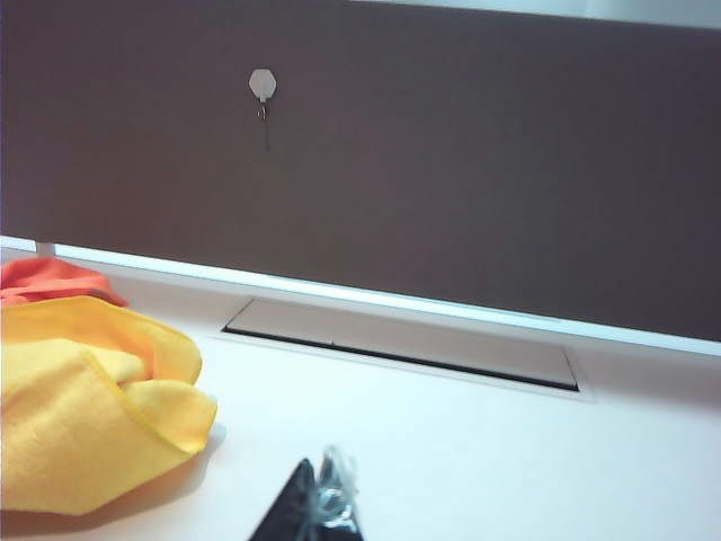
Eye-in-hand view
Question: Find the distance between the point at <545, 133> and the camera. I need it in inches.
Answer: About 21.5 inches.

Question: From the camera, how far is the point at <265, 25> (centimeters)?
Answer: About 55.4 centimeters.

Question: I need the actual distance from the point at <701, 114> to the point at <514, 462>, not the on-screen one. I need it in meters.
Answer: About 0.395 meters.

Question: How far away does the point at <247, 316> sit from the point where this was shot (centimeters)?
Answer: About 58.7 centimeters.

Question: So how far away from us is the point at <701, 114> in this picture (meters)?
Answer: About 0.515 meters.

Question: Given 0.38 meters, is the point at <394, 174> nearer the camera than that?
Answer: No.

